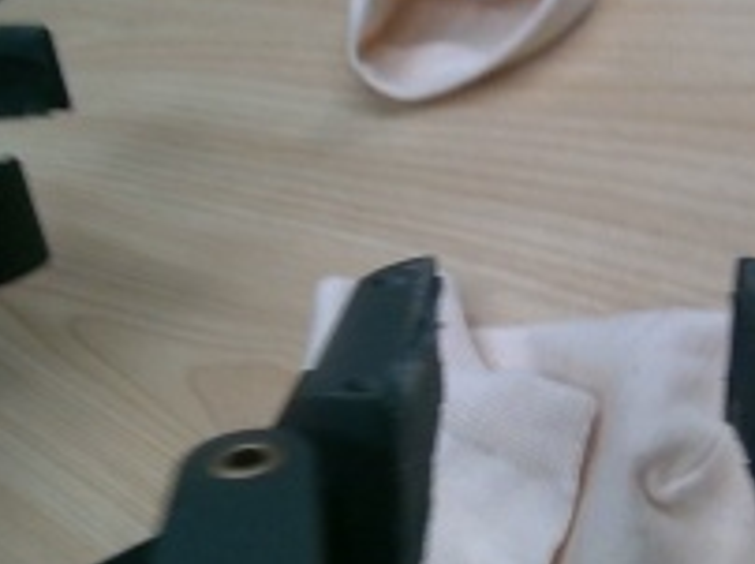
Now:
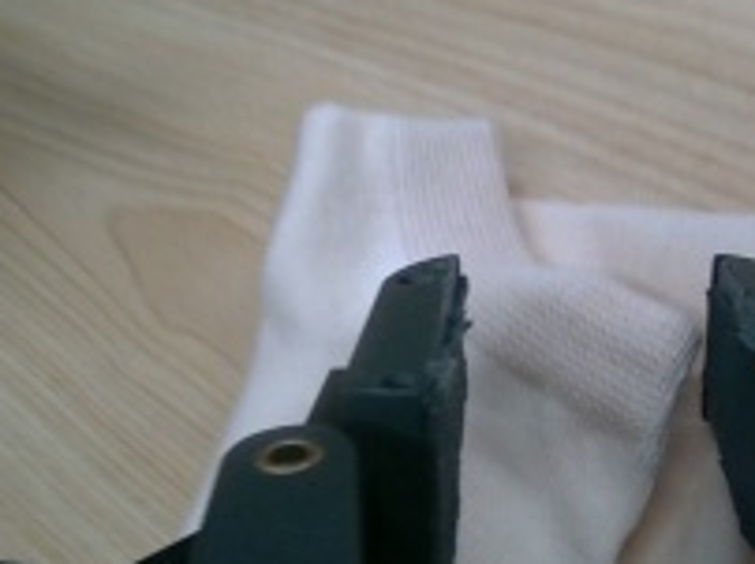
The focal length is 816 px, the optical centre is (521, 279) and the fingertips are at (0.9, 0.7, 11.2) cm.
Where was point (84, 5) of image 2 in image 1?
[158, 216]
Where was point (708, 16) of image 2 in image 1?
[618, 180]
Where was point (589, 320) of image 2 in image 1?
[521, 403]
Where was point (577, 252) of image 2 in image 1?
[516, 359]
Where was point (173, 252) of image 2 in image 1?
[239, 394]
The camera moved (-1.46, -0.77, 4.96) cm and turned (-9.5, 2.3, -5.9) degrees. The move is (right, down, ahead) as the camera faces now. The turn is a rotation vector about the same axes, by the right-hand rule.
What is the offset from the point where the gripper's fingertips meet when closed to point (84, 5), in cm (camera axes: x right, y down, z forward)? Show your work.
In image 1: (158, 216)
Lens distortion: small
With the camera's turn undone = (158, 216) rotated by (9.5, -2.3, 5.9) degrees = (122, 33)
Shift in x = 122 - 84 = 38 px
Pixels from centre = 122 - 521 = -399 px
Depth = (focal length * move right - pixels from centre * move ahead) / shift = (816 * (-1.46) - (-399) * 4.96) / 38 = (-1191.36 - (-1979.04)) / 38 = 787.68 / 38 = 20.7 cm
Right of the camera ~ -11.2 cm
Down from the camera ~ -7.1 cm
From the fingertips = (right, down, depth) - fingertips = (-11.2, -7.1, 20.7) - (0.9, 0.7, 11.2) = (-12.1, -7.8, 9.5) cm
Between the fingers? no
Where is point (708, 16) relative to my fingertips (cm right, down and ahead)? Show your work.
In image 1: (618, 180)
Lens distortion: small
With the camera's turn undone = (618, 180) rotated by (9.5, -2.3, 5.9) degrees = (605, 49)
Shift in x = 605 - 708 = -103 px
Pixels from centre = 605 - 521 = 84 px
Depth = (focal length * move right - pixels from centre * move ahead) / shift = (816 * (-1.46) - 84 * 4.96) / (-103) = (-1191.36 - 416.64) / (-103) = -1608 / (-103) = 15.6 cm
Right of the camera = (x - centre x) * depth / focal length = (708 - 521) * 15.6 / 816 = 3.6 cm
Down from the camera = (y - centre y) * depth / focal length = (16 - 279) * 15.6 / 816 = -5.0 cm
From the fingertips = (right, down, depth) - fingertips = (3.6, -5.0, 15.6) - (0.9, 0.7, 11.2) = (2.7, -5.7, 4.4) cm
Between the fingers? no
